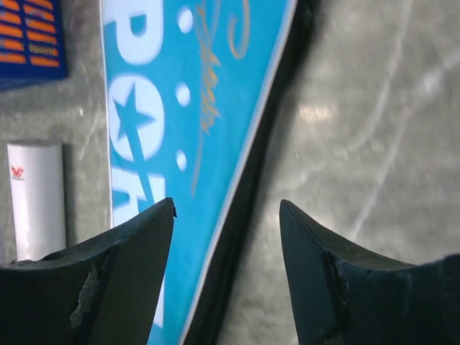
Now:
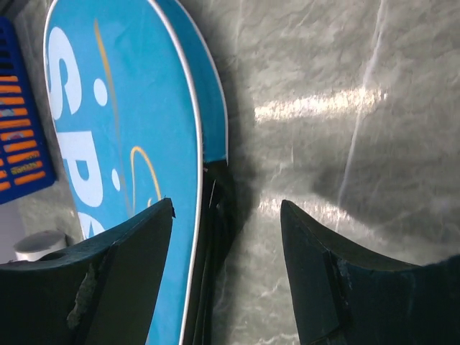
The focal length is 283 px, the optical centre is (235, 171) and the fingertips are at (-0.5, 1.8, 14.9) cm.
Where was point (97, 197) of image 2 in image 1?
[151, 51]
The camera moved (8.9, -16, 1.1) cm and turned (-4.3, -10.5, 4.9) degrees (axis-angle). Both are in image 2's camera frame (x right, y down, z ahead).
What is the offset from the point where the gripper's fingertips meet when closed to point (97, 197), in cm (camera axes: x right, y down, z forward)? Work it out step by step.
In image 1: (151, 51)
Lens distortion: small
With the camera's turn undone = (151, 51) rotated by (4.3, 10.5, -4.9) degrees = (193, 36)
Parallax in y = 36 - 197 = -161 px
Pixels from centre = 36 - 171 = -135 px
Depth = (focal length × move down - pixels from centre × move ahead) / parallax = (283 × (-16) - (-135) × 1.1) / (-161) = (-4528 - (-148.5)) / (-161) = -4379.5 / (-161) = 27.2 cm
Right of the camera = (x - centre x) × depth / focal length = (97 - 235) × 27.2 / 283 = -13.3 cm
Down from the camera = (y - centre y) × depth / focal length = (197 - 171) × 27.2 / 283 = 2.5 cm
Offset = (right, down, depth) - fingertips = (-13.3, 2.5, 27.2) - (-0.5, 1.8, 14.9) = (-12.8, 0.7, 12.3) cm
Would closing now pinch that exact spot? no
